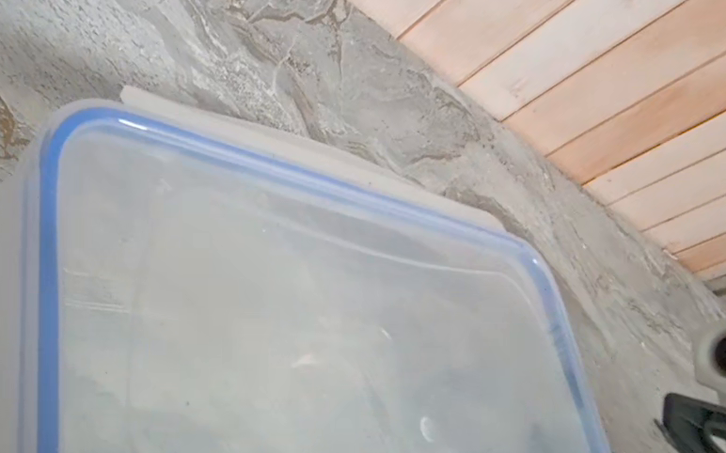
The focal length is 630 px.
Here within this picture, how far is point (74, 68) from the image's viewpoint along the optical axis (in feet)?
0.819

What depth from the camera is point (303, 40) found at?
1.285 feet

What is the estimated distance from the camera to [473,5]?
0.523m

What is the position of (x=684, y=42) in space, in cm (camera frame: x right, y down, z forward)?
(24.0, -13.6, 58.5)

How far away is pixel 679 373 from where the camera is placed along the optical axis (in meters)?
0.633

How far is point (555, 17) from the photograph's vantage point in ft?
1.794

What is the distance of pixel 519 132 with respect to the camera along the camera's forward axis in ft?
2.107

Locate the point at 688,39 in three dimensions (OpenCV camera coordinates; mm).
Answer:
(242, -138, 583)

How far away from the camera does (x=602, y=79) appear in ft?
1.984

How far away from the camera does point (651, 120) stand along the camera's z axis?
655 mm

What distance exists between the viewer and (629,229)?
2.269 ft
